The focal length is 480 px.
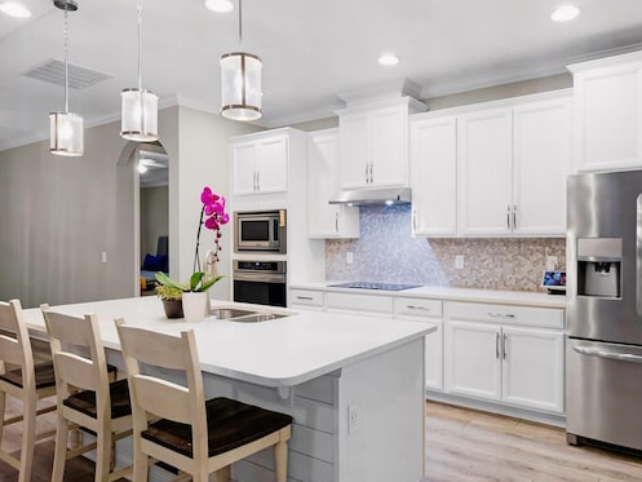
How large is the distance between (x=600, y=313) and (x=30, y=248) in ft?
23.3

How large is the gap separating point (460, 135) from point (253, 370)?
9.58 feet

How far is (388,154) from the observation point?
13.7ft

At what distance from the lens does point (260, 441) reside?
170 centimetres

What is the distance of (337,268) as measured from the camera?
496cm

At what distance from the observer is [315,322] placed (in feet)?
7.83

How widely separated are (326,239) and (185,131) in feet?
5.70

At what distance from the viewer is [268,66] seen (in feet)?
12.7

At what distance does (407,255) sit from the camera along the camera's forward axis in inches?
175

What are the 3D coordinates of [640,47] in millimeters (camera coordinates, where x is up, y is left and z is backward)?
(1326, -2183, -3179)

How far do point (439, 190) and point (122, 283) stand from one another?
3779mm

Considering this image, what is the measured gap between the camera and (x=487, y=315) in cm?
338

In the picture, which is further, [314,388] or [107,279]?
[107,279]

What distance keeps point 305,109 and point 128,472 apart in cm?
381

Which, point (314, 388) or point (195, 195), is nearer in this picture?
point (314, 388)

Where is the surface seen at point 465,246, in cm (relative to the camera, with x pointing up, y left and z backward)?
(-5, -126, -411)

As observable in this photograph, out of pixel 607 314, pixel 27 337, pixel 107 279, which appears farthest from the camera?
pixel 107 279

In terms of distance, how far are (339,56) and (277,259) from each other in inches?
75.4

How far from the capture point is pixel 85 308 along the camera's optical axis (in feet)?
9.85

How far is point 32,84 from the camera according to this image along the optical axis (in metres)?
4.56

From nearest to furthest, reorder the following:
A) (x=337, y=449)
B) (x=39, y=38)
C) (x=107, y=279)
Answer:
(x=337, y=449), (x=39, y=38), (x=107, y=279)

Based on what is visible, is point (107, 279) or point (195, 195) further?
point (107, 279)

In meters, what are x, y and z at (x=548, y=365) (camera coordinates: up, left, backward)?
(-0.83, -1.52, -3.13)
